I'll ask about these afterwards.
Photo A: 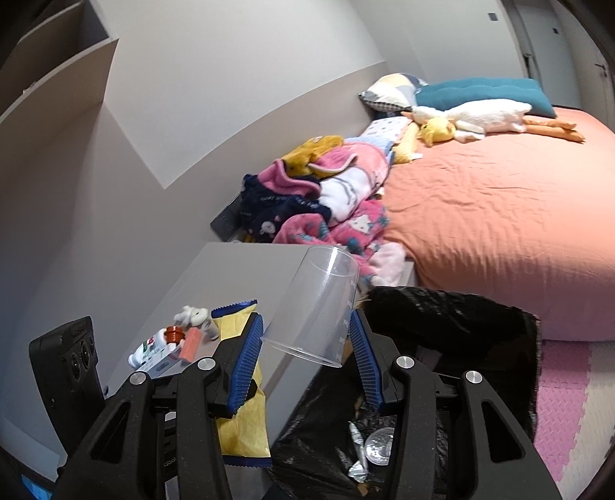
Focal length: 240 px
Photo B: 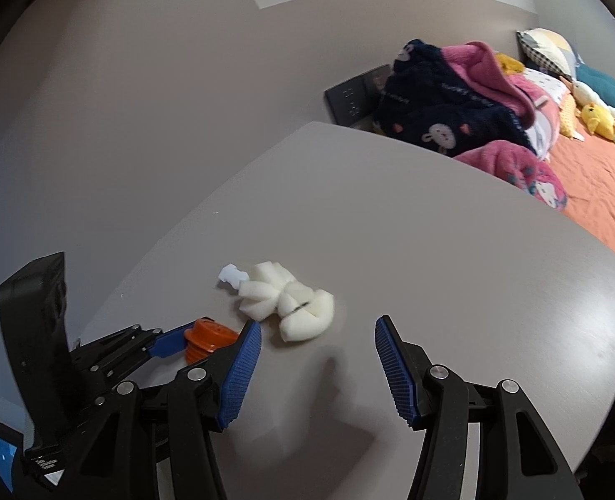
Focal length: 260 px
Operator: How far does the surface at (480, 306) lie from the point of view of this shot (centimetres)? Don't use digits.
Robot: Thirteen centimetres.
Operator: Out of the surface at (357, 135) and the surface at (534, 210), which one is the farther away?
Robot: The surface at (357, 135).
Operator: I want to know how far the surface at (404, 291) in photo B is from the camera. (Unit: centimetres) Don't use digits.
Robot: Sixteen centimetres.
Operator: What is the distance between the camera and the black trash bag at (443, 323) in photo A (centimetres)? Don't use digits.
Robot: Thirty-four centimetres.
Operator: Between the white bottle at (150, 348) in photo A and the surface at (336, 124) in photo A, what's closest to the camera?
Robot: The white bottle at (150, 348) in photo A.
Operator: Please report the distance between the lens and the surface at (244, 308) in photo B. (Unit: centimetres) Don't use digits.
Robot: Nineteen centimetres.
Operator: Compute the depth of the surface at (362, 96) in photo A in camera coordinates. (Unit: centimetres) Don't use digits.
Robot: One hundred forty centimetres.
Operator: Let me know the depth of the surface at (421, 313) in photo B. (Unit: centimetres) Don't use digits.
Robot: Fifteen centimetres.
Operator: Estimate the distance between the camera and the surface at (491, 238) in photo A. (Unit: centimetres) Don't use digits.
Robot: Fifty-six centimetres.
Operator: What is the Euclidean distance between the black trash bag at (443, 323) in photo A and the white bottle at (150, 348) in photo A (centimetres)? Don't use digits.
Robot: Fifty-five centimetres.
